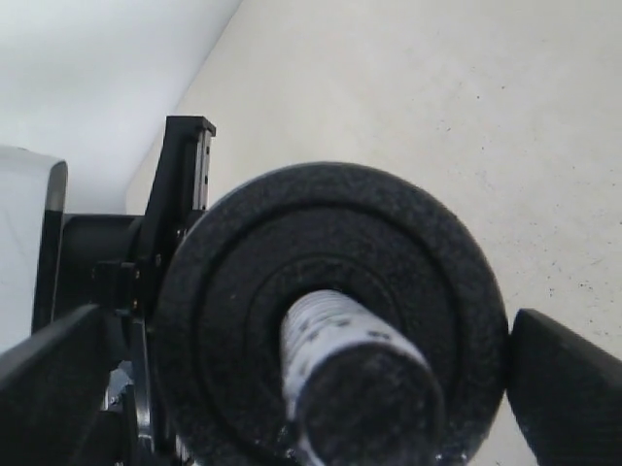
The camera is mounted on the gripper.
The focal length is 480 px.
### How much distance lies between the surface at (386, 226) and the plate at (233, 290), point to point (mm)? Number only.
39

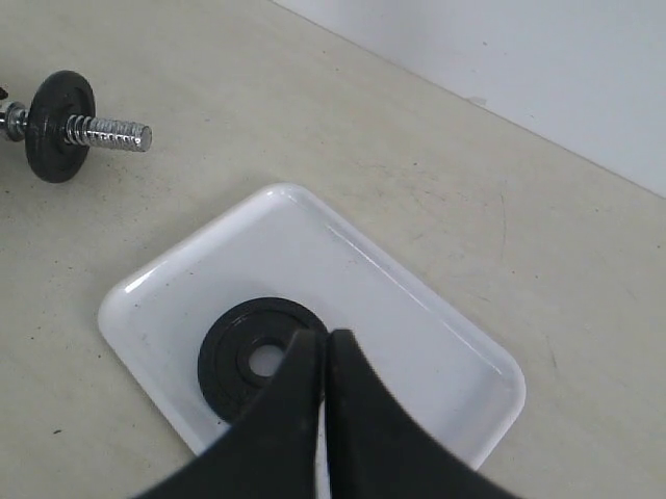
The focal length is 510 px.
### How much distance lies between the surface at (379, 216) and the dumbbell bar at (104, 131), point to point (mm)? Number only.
238

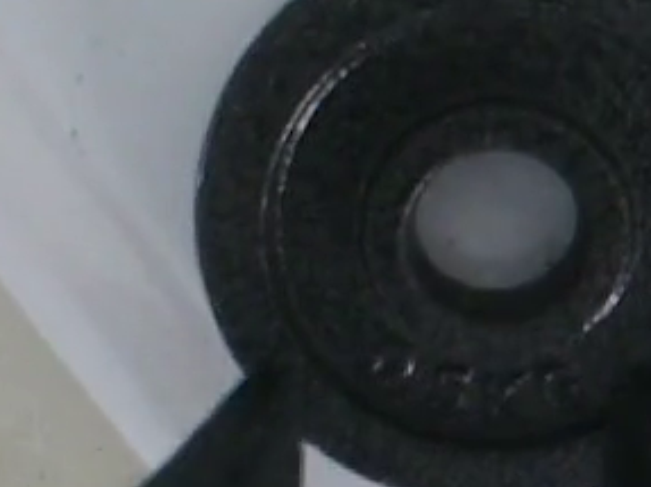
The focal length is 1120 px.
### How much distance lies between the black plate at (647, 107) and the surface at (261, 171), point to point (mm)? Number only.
59

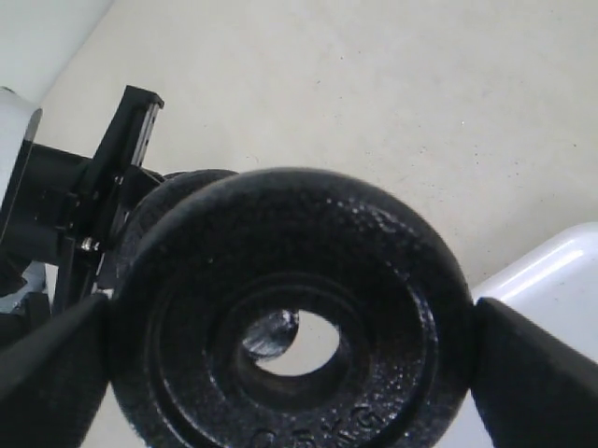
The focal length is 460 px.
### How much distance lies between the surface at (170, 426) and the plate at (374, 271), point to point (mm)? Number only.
49

